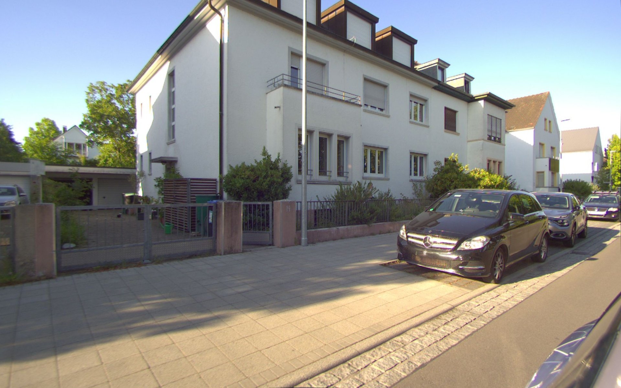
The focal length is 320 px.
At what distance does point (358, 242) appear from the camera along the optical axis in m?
8.60

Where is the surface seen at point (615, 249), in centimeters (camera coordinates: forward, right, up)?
(859, 828, -153)

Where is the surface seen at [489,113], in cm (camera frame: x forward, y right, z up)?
(2126, 1213, 490)

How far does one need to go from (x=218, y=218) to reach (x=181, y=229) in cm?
424

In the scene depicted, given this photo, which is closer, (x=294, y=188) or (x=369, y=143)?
(x=294, y=188)

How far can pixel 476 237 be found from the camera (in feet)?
18.0

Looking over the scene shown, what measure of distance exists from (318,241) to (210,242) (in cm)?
286

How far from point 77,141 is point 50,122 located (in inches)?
1275

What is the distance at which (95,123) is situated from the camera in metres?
30.0

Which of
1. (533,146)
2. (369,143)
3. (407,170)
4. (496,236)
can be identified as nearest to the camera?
(496,236)

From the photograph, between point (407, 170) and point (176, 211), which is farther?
point (407, 170)

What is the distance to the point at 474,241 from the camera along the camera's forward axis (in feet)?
17.9

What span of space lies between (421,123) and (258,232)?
42.6 feet

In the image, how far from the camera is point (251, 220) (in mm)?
9772

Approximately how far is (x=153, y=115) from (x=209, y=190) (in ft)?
26.2

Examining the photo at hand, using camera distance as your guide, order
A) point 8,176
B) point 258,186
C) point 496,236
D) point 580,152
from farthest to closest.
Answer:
1. point 580,152
2. point 8,176
3. point 258,186
4. point 496,236

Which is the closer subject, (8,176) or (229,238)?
(229,238)

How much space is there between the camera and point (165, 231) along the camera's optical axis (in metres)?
9.97

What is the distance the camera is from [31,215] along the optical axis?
5.02 metres

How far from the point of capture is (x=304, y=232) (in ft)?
27.3

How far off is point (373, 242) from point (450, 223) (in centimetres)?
299

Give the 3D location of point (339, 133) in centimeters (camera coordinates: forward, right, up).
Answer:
(1221, 125, 209)

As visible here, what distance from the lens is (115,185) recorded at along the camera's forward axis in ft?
77.2
